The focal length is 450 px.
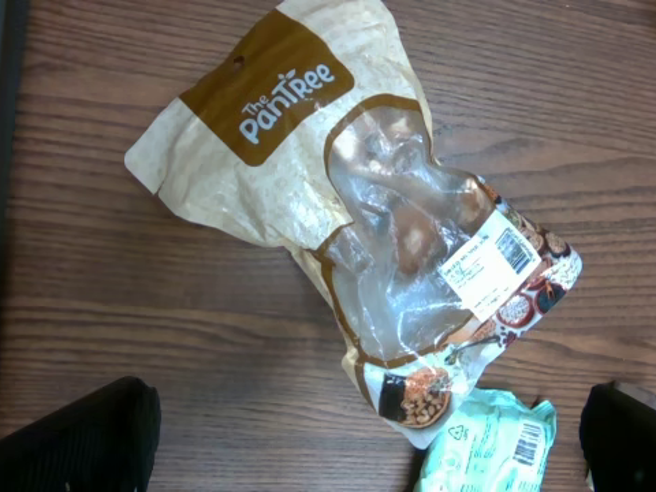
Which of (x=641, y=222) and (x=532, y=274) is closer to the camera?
(x=532, y=274)

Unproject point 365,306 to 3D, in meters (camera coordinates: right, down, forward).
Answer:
(0.019, 0.030, 0.221)

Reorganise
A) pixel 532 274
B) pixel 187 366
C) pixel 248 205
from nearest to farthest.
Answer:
pixel 248 205 → pixel 532 274 → pixel 187 366

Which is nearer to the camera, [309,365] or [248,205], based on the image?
[248,205]

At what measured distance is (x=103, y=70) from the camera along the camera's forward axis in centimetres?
23.9

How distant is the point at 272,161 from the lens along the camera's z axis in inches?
7.94

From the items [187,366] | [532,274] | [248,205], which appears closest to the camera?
[248,205]

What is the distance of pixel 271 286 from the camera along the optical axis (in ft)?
0.836

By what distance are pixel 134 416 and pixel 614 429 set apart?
3.72 inches

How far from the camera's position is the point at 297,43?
215 mm

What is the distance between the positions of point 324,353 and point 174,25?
0.197 meters

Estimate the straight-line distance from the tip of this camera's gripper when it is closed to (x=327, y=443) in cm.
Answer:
18.9

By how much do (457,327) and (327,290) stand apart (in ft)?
0.232

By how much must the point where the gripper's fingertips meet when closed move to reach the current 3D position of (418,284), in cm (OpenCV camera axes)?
(4.0, -1.4, 13.1)

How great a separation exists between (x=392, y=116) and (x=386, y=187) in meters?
0.036

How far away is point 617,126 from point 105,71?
0.983 ft

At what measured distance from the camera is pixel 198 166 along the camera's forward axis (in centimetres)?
21.2

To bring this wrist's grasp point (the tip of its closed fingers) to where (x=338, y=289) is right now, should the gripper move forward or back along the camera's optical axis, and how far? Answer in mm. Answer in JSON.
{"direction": "forward", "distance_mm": 126}

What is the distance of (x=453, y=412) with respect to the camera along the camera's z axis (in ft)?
0.762

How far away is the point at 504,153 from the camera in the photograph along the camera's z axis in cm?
26.1

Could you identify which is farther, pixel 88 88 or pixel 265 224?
pixel 88 88

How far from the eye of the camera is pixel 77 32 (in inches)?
9.32

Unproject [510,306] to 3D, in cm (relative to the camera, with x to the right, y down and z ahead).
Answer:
(9.9, 3.3, 23.3)

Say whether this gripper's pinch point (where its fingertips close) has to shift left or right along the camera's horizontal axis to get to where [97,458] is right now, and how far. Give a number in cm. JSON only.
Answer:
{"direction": "left", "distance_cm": 4.8}

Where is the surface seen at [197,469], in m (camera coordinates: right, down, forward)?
(-0.074, 0.127, 0.259)

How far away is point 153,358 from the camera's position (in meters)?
0.252

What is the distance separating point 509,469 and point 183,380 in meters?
0.195
